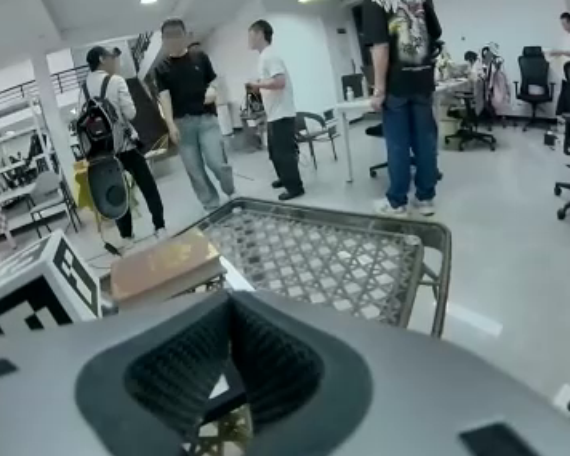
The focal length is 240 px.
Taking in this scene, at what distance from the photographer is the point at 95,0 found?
1.570 meters

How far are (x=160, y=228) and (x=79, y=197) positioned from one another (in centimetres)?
99.1

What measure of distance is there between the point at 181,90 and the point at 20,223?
330.7cm

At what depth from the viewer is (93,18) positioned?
1934 millimetres

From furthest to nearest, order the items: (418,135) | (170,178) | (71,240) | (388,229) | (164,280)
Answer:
(170,178)
(71,240)
(418,135)
(388,229)
(164,280)

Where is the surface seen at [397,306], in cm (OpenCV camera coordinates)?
(17.3, 12.2, 37.4)

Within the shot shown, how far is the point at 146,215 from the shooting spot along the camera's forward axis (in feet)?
7.875

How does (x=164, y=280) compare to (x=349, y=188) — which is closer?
(x=164, y=280)

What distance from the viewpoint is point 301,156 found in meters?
3.442

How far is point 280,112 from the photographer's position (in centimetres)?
195.3

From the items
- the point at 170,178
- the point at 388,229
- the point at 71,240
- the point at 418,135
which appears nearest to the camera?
the point at 388,229

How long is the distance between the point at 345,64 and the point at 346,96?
125.81 inches

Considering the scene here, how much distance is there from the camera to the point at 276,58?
176.1 centimetres

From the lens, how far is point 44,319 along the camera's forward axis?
3.67 inches

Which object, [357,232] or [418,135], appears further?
[418,135]

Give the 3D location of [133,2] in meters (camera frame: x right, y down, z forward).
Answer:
(-1.994, -3.093, 1.996)

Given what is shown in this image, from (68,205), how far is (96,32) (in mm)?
2828

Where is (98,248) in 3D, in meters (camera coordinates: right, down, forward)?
(-1.681, 0.273, 1.855)

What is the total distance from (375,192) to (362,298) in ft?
6.148

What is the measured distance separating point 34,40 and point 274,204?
4445 mm

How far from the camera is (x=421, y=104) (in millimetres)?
1304

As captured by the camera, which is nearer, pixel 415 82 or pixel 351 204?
pixel 415 82

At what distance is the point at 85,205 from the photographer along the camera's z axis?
199.2 cm
